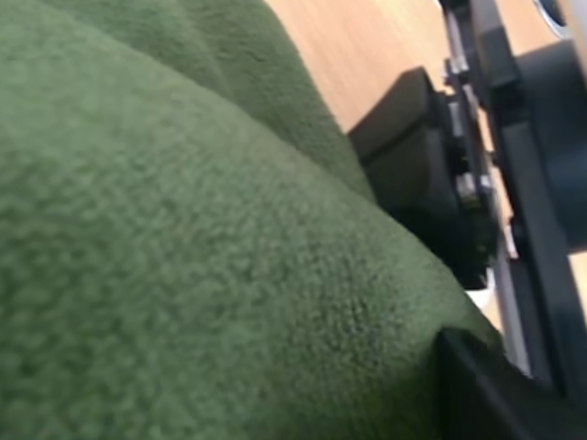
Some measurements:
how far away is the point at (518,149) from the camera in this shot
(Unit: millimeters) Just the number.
118
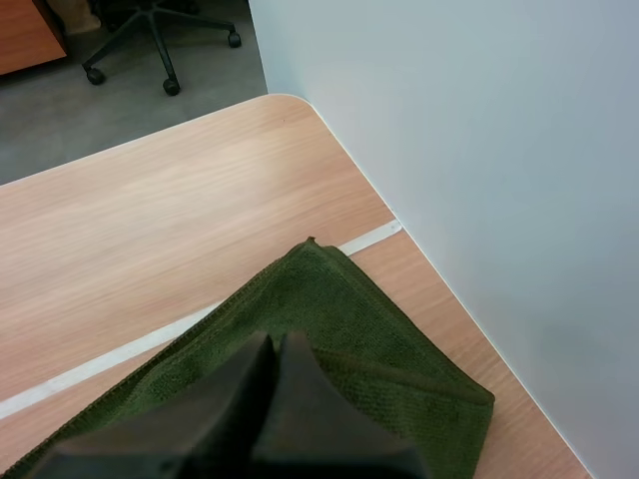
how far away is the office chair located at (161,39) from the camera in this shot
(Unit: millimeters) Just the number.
1591
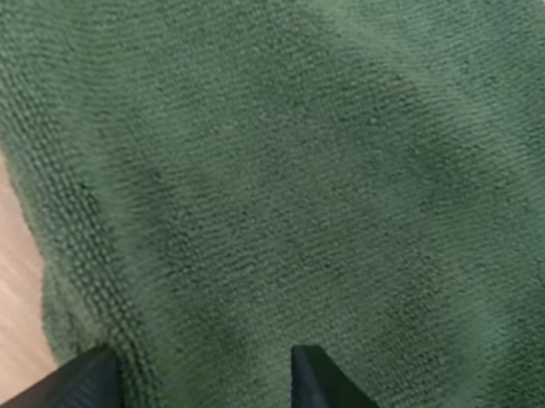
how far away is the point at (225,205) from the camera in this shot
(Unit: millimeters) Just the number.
139
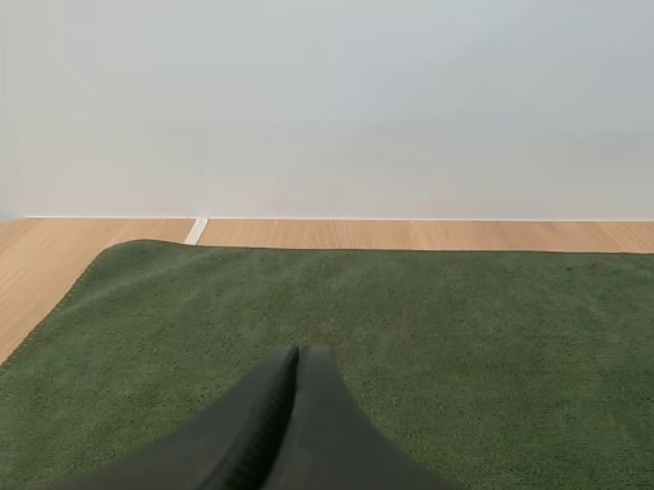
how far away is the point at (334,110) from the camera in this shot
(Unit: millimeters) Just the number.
438
